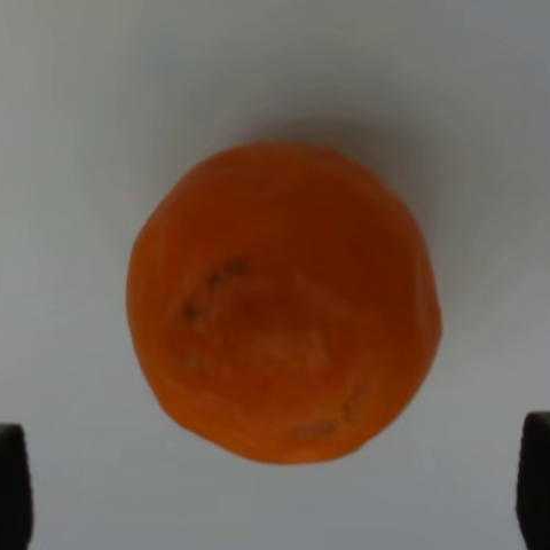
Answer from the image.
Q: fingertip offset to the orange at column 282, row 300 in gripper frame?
right: 0.2 centimetres; up: 1.8 centimetres; forward: 2.5 centimetres

